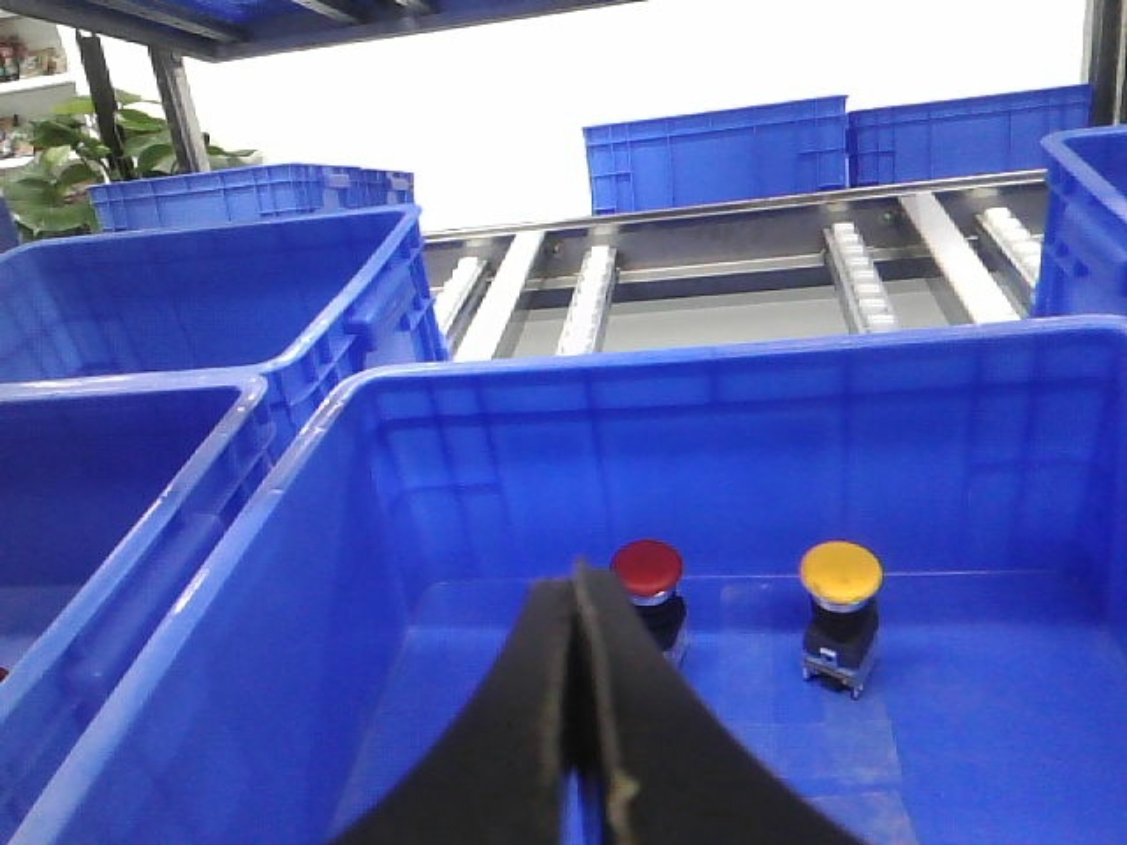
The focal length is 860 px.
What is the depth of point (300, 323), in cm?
86.9
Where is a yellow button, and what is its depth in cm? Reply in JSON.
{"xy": [840, 573], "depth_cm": 43.3}
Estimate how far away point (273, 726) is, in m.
0.388
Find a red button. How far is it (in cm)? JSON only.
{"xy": [645, 569], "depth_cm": 45.6}
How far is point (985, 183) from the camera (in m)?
1.060
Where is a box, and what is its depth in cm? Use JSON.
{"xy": [740, 379], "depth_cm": 47.2}
